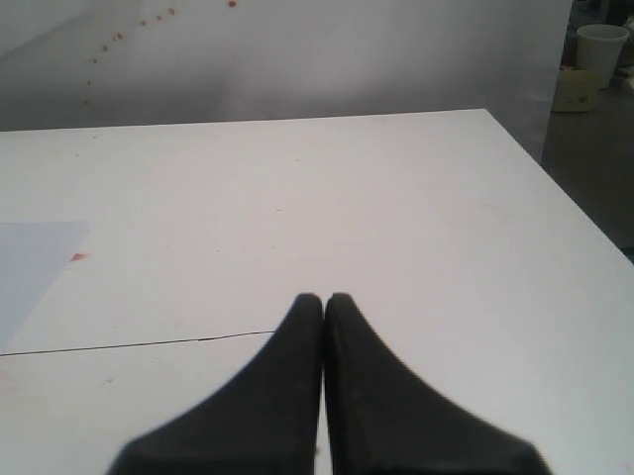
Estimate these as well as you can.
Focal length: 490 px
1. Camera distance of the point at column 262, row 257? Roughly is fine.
42 centimetres.
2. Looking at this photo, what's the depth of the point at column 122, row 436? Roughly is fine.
29 centimetres.
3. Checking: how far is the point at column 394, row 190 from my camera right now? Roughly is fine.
51 centimetres.
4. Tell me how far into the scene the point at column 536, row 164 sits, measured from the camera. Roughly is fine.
55 centimetres.
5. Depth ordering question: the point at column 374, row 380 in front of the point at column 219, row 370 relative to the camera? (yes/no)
Yes.
